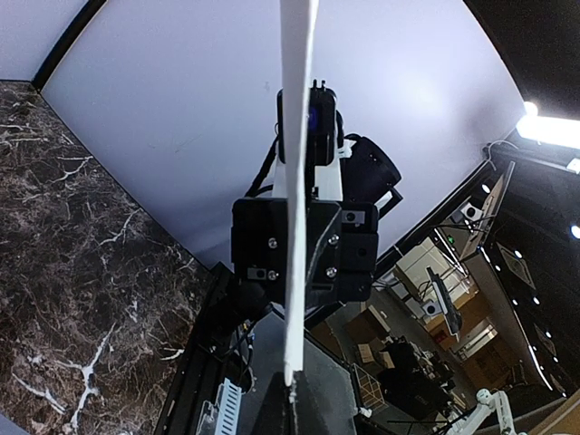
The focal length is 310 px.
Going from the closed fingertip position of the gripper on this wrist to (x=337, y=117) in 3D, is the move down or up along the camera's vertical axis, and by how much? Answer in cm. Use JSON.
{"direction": "up", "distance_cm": 12.2}

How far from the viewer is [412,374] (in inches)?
112.68

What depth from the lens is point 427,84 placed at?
643mm

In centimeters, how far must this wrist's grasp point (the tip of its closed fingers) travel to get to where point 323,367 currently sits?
79.2

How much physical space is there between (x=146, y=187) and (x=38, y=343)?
517mm

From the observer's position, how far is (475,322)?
5029 millimetres

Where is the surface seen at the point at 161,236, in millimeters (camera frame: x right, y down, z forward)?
(-267, 40, 655)

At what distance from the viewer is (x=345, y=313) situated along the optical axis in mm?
3650

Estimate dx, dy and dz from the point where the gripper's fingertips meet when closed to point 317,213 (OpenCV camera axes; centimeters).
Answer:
(1.9, -5.7, 9.3)

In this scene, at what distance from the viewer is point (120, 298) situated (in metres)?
0.433

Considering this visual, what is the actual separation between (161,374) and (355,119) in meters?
0.636

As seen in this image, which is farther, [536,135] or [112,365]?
[536,135]

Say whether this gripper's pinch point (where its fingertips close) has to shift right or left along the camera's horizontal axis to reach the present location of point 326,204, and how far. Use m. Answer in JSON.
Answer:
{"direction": "right", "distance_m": 0.025}

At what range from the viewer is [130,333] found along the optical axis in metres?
0.402

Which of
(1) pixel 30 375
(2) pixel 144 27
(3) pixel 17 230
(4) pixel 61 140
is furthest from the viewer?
(2) pixel 144 27

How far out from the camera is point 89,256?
43.6 cm

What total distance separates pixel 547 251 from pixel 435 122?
4.528 meters

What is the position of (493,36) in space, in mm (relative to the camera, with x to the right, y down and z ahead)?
(1703, -1467, 1804)

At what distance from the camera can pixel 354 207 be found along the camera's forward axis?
216 millimetres

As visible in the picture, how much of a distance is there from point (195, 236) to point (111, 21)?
2.005 feet

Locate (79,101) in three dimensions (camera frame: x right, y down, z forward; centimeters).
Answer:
(-53.5, -31.0, 66.0)

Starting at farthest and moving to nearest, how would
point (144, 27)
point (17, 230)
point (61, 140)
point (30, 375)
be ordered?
1. point (144, 27)
2. point (61, 140)
3. point (17, 230)
4. point (30, 375)

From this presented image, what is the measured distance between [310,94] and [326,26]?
57.5 cm

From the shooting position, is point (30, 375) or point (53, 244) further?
point (53, 244)

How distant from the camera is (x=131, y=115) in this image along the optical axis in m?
0.675

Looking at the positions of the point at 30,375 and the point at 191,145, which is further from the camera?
the point at 191,145

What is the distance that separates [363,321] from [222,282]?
319.5 centimetres
